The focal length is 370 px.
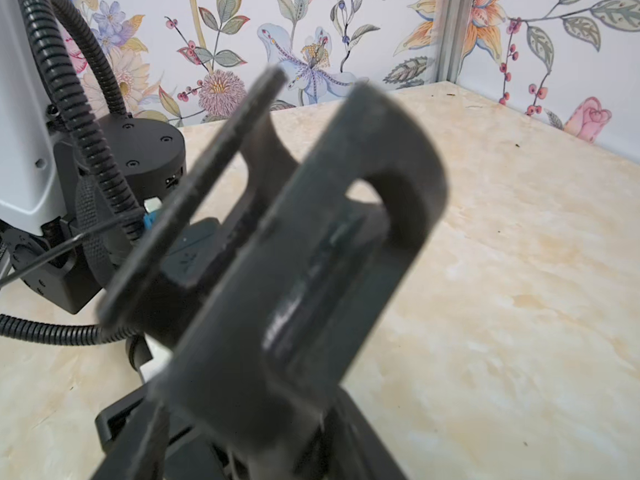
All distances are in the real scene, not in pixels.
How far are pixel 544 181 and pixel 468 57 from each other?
372 millimetres

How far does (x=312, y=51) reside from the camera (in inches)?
26.21

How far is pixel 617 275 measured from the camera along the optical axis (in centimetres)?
36.2

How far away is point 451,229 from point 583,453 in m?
0.193

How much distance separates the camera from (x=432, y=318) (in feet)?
1.043

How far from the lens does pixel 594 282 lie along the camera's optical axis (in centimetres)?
35.4

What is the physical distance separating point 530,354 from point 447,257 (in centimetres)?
9.8

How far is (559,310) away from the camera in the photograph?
33.2 centimetres

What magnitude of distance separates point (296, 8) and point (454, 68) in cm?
33.4

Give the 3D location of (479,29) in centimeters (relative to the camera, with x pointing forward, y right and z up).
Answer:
(69.9, 27.5, 35.1)

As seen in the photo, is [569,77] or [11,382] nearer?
[11,382]

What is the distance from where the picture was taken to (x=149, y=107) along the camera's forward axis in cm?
61.7

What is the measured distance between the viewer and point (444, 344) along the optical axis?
302 millimetres

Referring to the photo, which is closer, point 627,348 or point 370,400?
point 370,400

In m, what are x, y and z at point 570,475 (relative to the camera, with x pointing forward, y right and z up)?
(0.245, 0.130, -0.117)

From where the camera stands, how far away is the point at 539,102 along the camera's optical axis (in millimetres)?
634

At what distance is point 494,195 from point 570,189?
8.0 cm

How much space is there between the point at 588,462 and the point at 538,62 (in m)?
0.549

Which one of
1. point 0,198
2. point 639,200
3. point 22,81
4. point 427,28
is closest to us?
point 22,81

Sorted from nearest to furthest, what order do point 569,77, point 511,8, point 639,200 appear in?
point 639,200 → point 569,77 → point 511,8

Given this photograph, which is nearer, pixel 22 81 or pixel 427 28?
pixel 22 81

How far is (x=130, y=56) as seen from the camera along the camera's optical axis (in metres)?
0.563

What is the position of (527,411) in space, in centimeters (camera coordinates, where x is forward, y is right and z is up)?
(27.0, 12.3, -9.7)
